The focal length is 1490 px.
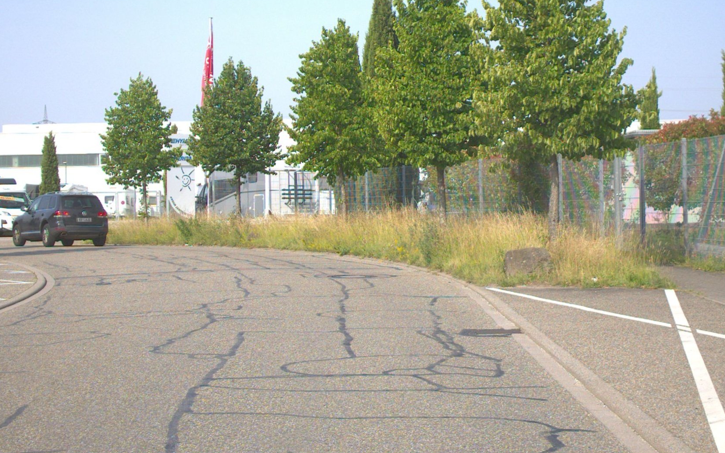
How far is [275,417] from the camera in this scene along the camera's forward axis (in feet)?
32.7

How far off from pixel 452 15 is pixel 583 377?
738 inches

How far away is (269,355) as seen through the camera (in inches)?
527

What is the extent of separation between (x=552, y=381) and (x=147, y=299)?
392 inches

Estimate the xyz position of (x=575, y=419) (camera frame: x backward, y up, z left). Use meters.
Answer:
(-9.99, -1.29, -1.42)

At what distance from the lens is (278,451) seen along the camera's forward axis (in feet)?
28.8

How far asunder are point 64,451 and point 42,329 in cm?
817

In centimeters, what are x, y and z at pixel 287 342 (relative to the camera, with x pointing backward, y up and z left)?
(-1456, -113, 73)

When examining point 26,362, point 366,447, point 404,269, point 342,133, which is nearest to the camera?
point 366,447

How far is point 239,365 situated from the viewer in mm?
12685

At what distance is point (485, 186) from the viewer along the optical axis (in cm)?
3917

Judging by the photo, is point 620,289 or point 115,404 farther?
point 620,289

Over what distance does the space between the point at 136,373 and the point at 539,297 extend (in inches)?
330

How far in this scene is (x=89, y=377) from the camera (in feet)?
39.5

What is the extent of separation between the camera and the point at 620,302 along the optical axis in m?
18.2

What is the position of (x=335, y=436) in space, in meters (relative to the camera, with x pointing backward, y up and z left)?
(-9.09, -1.27, 0.16)

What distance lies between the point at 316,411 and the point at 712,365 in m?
3.66

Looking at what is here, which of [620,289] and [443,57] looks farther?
[443,57]

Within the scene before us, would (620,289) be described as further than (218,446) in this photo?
Yes

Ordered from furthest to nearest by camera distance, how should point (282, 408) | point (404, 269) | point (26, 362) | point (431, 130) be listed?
point (431, 130), point (404, 269), point (26, 362), point (282, 408)

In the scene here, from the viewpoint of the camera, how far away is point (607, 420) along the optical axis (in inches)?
392

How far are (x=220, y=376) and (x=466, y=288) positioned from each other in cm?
1064

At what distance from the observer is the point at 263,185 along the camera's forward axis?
53.8 m
